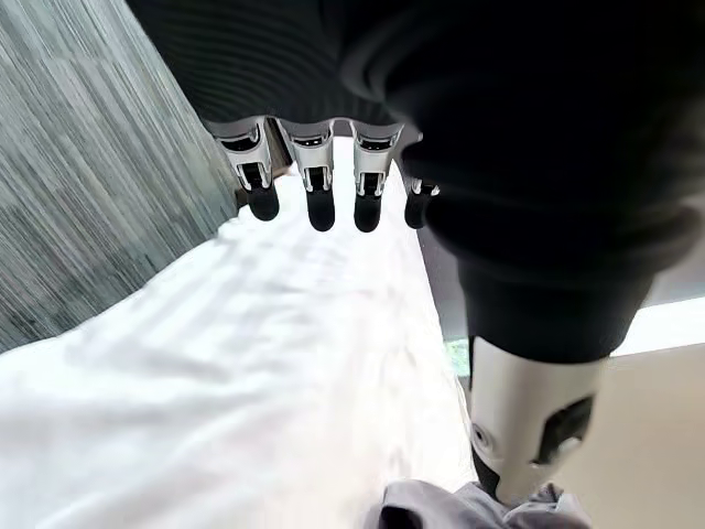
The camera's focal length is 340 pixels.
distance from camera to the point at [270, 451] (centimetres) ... 20.2
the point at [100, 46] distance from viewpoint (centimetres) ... 70.0
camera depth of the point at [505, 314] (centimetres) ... 6.3
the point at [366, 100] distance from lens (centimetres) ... 7.4
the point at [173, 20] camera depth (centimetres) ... 6.2
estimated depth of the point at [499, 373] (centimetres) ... 7.0
